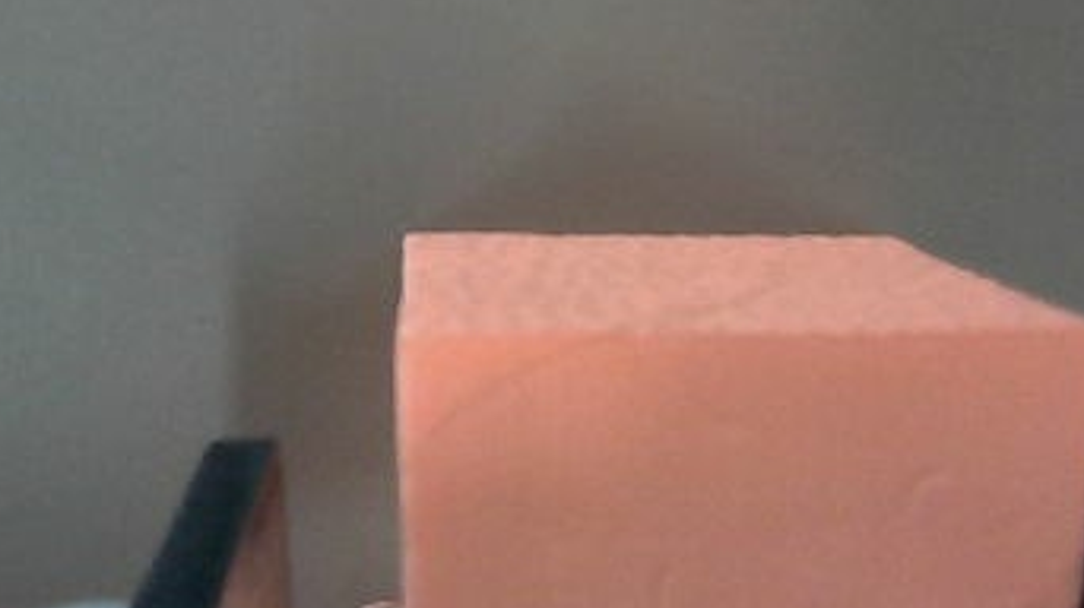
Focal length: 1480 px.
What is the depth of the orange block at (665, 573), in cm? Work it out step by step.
Real size ~ 5.5 cm
Endpoints: (405, 572), (1077, 576)
Size in the image = sqrt((1077 - 405)**2 + (576 - 572)**2) = 672 px
Distance from the camera = focal length * real size / size in the image = 1480 * 5.5 / 672 = 12.1 cm
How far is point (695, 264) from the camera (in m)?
0.16
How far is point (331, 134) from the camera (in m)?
0.18
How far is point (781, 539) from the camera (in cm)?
12.1
